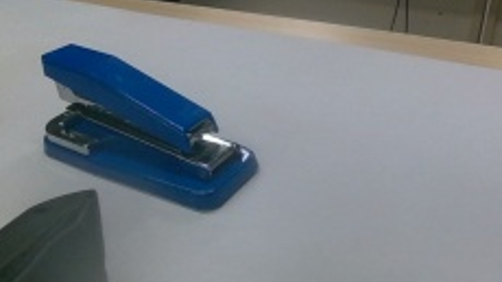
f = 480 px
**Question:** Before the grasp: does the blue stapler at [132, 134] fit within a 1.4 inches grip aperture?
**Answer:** No

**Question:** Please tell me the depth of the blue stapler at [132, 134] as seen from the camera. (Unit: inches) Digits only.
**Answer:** 10.3

